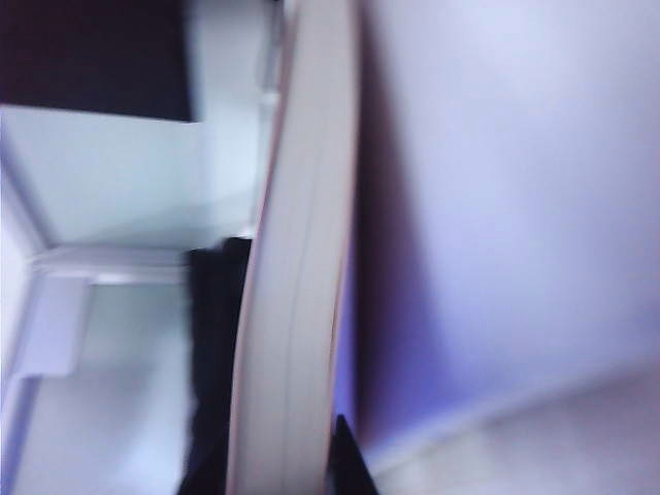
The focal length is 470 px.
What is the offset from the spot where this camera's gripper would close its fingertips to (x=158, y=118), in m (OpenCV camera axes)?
(-0.180, -0.174, 0.406)

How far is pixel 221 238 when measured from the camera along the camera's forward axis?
86.5 cm

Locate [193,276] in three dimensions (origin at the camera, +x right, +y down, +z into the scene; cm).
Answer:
(-13.6, 2.9, 44.9)

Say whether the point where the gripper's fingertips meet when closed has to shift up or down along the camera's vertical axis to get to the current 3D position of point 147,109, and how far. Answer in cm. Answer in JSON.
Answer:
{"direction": "up", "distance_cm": 17.8}

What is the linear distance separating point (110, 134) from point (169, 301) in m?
0.333

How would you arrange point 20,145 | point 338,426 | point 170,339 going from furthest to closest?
point 170,339 → point 20,145 → point 338,426

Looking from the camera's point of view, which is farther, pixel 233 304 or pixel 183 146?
pixel 183 146

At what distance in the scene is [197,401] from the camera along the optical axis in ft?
1.141

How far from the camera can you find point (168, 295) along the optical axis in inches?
34.24

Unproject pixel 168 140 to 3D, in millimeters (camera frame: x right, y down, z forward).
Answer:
(-239, -150, 672)

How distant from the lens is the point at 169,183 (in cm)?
74.7

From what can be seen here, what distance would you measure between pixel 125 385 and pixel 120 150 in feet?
1.236

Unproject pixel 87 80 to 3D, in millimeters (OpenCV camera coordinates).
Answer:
(-237, -157, 449)

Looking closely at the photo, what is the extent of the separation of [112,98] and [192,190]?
29.6 centimetres

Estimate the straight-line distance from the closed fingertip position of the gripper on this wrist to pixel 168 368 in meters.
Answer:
0.773

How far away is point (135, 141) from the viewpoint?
669mm

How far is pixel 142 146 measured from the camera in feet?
2.226

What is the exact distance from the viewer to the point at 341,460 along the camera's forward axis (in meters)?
0.084

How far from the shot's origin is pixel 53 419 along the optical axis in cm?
70.9

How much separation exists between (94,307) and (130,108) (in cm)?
47.2

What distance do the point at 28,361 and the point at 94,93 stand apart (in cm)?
49.4

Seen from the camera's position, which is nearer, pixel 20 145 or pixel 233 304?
pixel 233 304

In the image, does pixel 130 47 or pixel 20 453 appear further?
pixel 20 453

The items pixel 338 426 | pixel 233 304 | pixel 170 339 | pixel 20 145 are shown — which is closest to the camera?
pixel 338 426

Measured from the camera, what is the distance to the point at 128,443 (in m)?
0.720

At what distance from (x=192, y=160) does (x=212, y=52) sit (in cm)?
19.7
